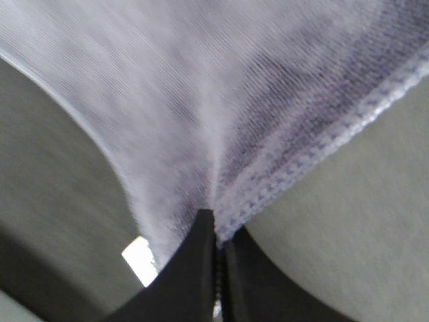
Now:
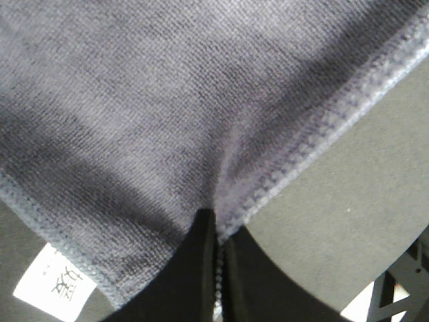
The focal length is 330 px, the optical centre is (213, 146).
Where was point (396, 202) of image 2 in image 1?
out of view
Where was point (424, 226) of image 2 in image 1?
out of view
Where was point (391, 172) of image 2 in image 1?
out of view
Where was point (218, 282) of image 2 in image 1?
on the gripper
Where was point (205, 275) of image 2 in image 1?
on the gripper
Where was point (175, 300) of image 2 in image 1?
on the gripper
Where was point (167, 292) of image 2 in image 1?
on the gripper
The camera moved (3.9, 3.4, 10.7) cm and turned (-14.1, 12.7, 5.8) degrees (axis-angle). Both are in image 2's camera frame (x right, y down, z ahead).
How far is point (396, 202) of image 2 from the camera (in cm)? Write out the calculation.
In image 1: out of view, so can't triangulate
Depth ≈ 20.7 cm
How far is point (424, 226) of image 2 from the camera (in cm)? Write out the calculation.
In image 1: out of view, so can't triangulate
Depth ≈ 22.6 cm
